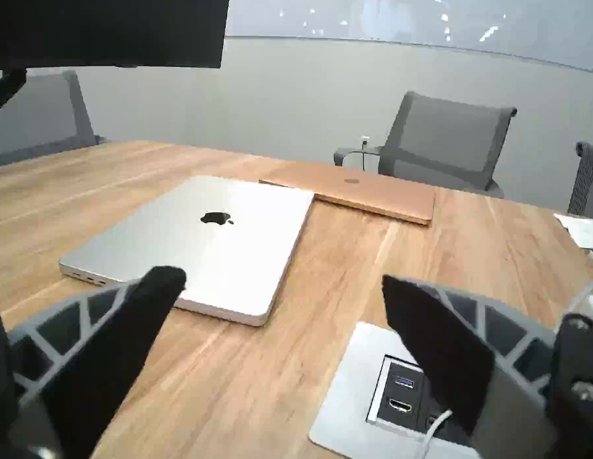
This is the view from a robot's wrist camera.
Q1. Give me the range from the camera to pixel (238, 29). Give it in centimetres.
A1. Depth: 239.4 cm.

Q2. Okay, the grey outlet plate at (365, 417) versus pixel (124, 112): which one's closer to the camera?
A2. The grey outlet plate at (365, 417), I think.

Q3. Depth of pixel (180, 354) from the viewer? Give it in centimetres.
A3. I'd estimate 24.2 cm.

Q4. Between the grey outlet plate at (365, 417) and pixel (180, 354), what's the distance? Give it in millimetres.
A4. That's roughly 140 mm.

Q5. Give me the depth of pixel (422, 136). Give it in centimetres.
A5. Around 121.3 cm.

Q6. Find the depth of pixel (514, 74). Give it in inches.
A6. The depth is 70.5 in.

